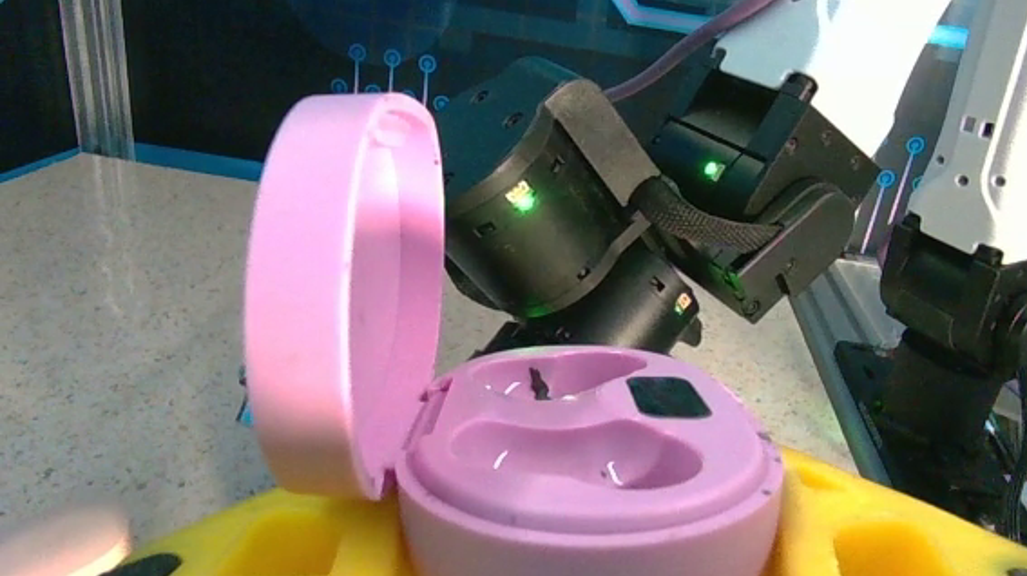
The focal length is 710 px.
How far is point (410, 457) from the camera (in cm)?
6.8
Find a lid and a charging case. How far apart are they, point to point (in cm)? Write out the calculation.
Lid: at (345, 268), depth ~ 5.2 cm
Charging case: at (589, 489), depth ~ 5.9 cm
Gap in the image plane ~ 2.6 cm
Depth gap = 5.9 - 5.2 = 0.7 cm
Total distance = sqrt(gap in the image plane**2 + depth gap**2) = sqrt(2.6**2 + 0.7**2) = 2.7 cm
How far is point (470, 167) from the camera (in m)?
0.204
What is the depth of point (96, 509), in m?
0.289
